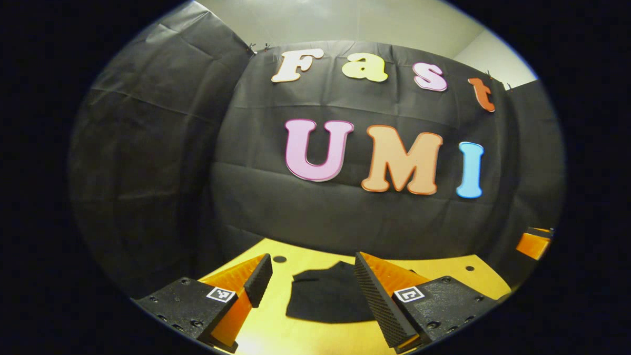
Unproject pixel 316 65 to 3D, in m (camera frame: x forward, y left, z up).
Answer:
(0.713, -0.005, 0.686)

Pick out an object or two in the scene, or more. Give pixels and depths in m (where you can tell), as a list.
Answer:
- pale wooden table (452, 270)
- black cloth garment (328, 296): 0.390 m

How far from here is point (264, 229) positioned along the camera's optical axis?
775 mm

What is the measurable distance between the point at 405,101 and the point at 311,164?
0.54m

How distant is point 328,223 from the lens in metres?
0.70

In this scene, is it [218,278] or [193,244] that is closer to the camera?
[218,278]

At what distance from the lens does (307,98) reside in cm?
72.4

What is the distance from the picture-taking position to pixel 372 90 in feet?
2.09

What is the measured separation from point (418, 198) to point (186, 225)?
109.1 centimetres

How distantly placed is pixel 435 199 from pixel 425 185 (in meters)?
0.09

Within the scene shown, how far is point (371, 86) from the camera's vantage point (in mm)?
637

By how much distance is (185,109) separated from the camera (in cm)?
53.0

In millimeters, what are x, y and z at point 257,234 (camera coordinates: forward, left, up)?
(788, 302, -336)

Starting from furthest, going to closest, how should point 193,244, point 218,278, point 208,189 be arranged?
point 208,189
point 193,244
point 218,278

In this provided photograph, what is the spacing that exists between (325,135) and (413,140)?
380mm

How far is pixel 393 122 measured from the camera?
2.008ft

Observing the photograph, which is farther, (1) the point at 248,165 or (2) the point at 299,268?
(1) the point at 248,165

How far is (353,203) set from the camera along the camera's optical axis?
2.194 ft
